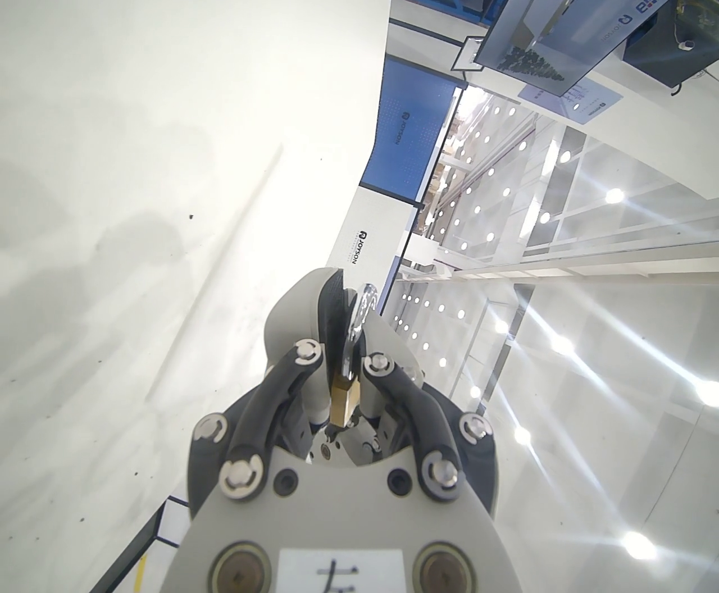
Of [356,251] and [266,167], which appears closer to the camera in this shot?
[266,167]

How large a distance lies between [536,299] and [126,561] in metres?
7.29

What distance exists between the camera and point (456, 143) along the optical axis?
755.0 cm

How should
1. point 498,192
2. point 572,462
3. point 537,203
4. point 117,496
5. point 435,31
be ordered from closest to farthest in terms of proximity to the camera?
point 117,496 < point 435,31 < point 572,462 < point 537,203 < point 498,192

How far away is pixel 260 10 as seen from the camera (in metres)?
0.11

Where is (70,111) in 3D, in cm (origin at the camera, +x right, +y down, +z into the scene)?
(-7.6, -5.0, 6.5)

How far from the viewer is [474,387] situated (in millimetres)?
7017

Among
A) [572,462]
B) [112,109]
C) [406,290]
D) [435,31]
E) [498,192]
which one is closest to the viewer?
[112,109]

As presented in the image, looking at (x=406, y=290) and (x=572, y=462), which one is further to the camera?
(x=406, y=290)

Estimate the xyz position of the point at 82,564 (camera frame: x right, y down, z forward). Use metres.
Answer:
(-0.171, 0.171, 0.144)

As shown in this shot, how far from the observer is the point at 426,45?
2449 mm

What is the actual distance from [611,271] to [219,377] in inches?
256.46

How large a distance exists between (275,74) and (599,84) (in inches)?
136.70

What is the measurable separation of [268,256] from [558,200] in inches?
285.50

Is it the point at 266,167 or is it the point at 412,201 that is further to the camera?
the point at 412,201

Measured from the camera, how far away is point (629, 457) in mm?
3750

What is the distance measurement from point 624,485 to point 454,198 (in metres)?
7.68

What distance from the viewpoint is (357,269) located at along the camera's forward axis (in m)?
3.03

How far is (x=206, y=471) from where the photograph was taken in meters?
0.07

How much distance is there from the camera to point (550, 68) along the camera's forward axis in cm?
184.7

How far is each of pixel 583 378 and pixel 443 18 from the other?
227.80 inches

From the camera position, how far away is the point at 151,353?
0.475ft

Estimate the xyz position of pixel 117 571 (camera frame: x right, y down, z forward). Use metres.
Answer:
(-1.367, 1.620, 1.367)
